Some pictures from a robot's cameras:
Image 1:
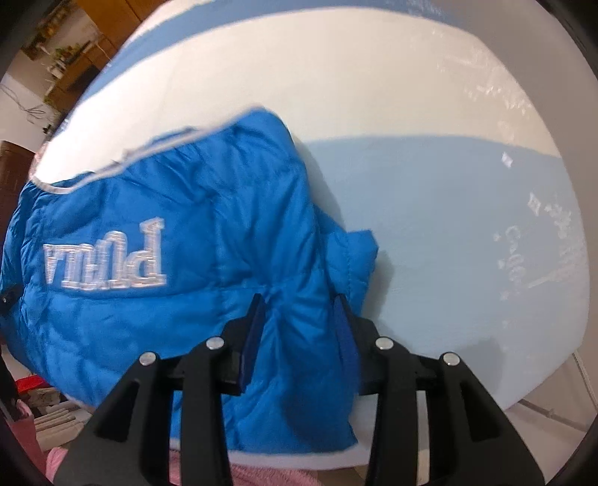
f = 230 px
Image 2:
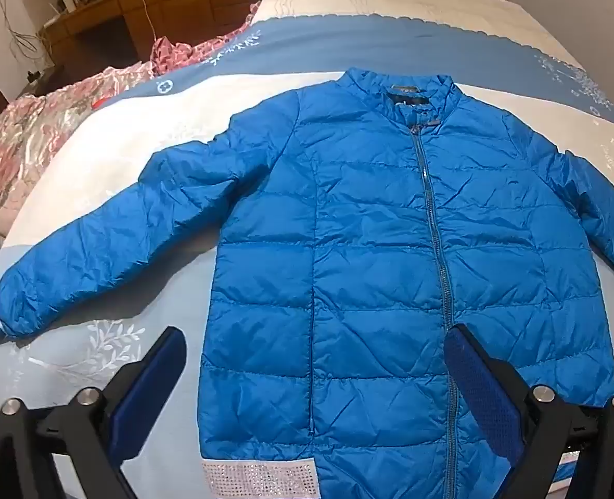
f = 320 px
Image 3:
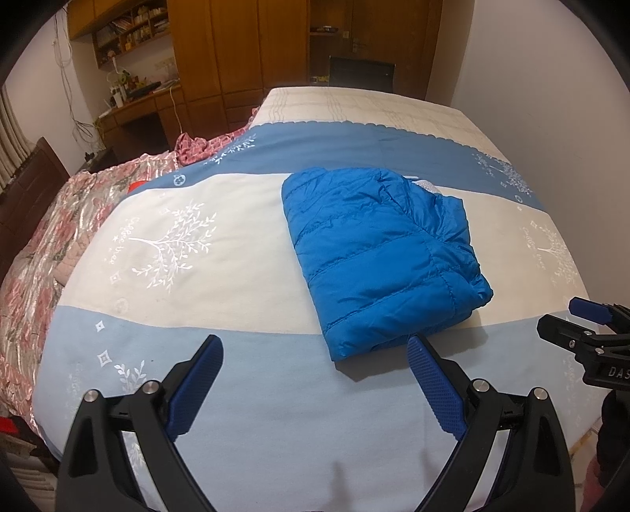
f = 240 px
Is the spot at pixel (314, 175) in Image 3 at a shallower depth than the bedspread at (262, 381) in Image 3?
No.
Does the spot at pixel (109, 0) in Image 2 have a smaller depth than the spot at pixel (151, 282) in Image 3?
No.
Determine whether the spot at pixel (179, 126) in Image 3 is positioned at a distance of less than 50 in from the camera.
No.
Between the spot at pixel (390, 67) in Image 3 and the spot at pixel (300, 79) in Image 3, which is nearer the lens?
The spot at pixel (390, 67) in Image 3.
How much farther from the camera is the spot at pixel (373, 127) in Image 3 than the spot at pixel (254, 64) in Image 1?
16.6 in.
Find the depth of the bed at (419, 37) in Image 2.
21.9 in.
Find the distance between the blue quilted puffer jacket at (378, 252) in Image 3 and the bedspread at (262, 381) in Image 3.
8.2 in.
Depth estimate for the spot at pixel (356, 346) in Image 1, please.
3.1 in.
